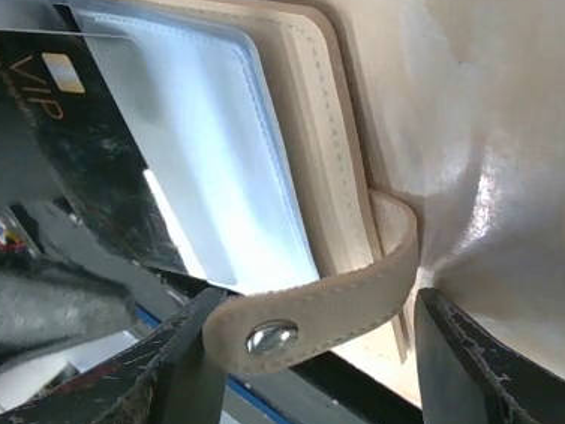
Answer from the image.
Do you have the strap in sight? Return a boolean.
True
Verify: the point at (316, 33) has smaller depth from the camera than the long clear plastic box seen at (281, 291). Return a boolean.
Not in frame
